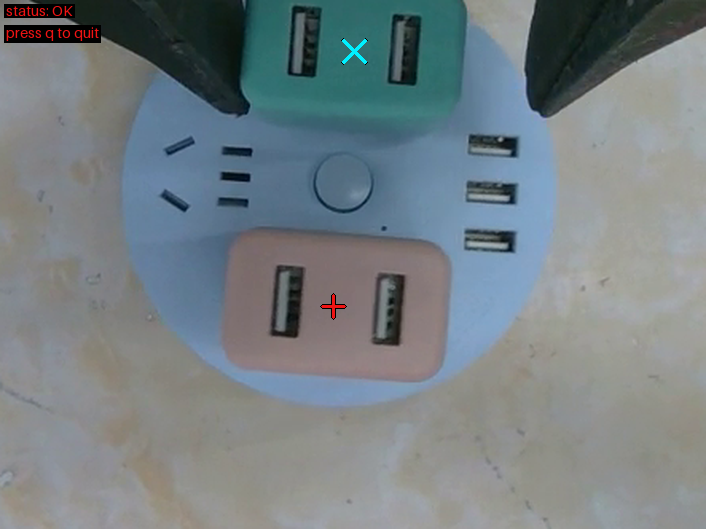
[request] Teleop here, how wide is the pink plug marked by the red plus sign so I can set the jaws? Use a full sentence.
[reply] Width-wise, the pink plug marked by the red plus sign comes in at 24 millimeters.
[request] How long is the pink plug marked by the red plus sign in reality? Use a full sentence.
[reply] The estimate for the length of the pink plug marked by the red plus sign is 39 millimeters.
